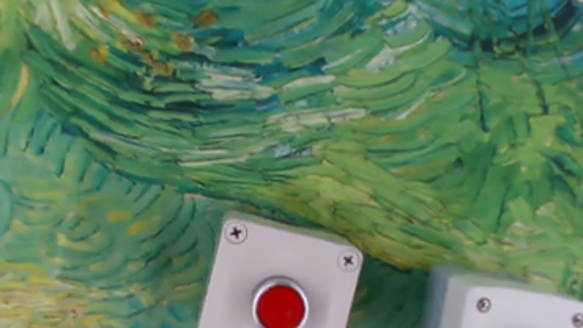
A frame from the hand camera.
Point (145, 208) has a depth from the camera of 435 millimeters.
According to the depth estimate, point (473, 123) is 455 millimeters from the camera.
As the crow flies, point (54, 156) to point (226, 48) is 125 millimeters.
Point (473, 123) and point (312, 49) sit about 111 millimeters from each other.
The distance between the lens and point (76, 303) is 433 millimeters.
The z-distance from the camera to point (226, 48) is 438 millimeters.
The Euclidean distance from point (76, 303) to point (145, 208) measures 73 millimeters.
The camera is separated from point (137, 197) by 434 millimeters.
